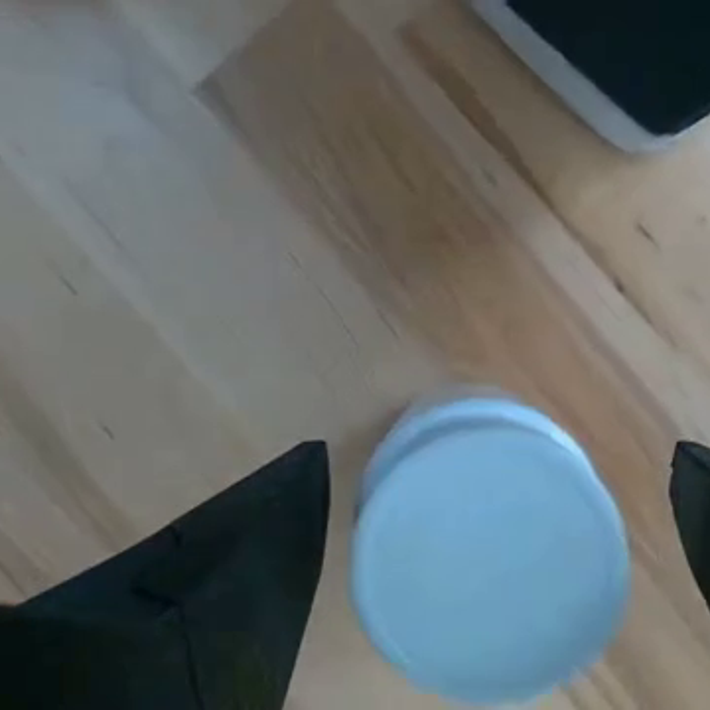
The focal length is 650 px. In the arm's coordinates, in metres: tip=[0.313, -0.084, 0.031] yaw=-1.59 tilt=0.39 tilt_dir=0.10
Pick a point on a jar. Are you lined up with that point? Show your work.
Jar: at (490, 547)
Going straight down, the gripper lands at: (514, 468)
Offset right in the picture ≈ -0.004 m
Offset up in the picture ≈ -0.005 m
Picture right, in the arm's axes = (cos(yaw), sin(yaw)) = (cos(-1.59), sin(-1.59)) = (-0.019, -1.000)
Picture up, in the arm's axes = (-sin(yaw), cos(yaw)) = (1.000, -0.019)
Move = offset right × picture right + offset up × picture up = -0.004 × (-0.019, -1.000) + (-0.005) × (1.000, -0.019) = (-0.005, 0.004) m
Goal = tip + move = (0.313, -0.084) + (-0.005, 0.004) = (0.308, -0.080) m
Distance to move = √((-0.005)² + 0.004²) = 0.006 m
Lined up (within 0.02 m)? 0.006 < 0.02, so yes
